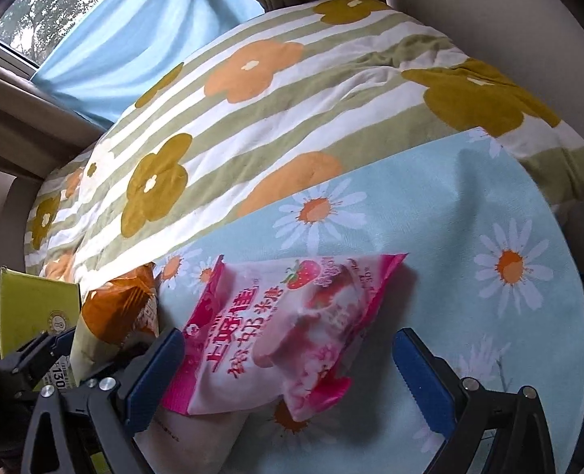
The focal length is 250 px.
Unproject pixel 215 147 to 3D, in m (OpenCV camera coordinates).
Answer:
(-0.155, -0.186, 0.468)

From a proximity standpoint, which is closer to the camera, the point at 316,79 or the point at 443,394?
the point at 443,394

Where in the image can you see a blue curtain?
[123, 44]

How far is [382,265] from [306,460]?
11.9 cm

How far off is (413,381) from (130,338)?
13.4 centimetres

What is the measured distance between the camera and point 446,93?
0.263 m

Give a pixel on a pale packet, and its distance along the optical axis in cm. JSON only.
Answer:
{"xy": [196, 438], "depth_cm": 9.2}

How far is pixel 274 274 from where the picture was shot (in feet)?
0.430

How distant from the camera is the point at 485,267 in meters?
0.099

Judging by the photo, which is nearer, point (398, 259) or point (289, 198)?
point (398, 259)

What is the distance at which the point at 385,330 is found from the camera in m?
0.109

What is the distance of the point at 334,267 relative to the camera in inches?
4.31

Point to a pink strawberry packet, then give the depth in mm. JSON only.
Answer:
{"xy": [286, 331], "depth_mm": 90}

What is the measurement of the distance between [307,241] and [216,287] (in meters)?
0.059

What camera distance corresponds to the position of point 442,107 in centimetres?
26.0

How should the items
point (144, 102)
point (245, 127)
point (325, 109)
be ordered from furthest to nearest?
point (144, 102) > point (245, 127) > point (325, 109)

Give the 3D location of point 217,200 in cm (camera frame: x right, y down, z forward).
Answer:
(-12.7, -6.4, 41.4)

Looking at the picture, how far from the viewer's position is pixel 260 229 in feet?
0.537

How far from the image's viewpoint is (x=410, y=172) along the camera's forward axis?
0.435 ft

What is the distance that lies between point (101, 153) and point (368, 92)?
0.954m
